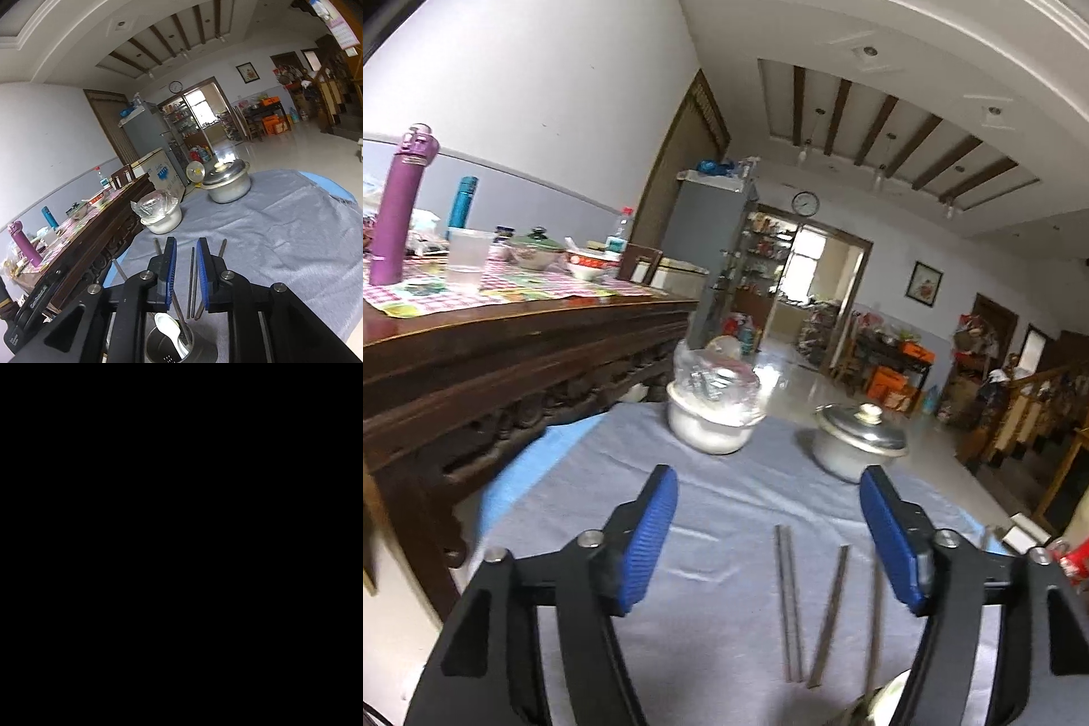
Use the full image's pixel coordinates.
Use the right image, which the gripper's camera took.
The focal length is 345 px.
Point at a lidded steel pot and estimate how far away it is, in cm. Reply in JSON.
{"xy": [859, 444], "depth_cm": 62.4}
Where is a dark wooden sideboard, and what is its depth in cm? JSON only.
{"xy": [486, 356], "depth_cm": 28.5}
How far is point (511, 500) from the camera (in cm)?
30.3
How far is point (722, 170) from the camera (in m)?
2.762
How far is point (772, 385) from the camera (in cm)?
362.0
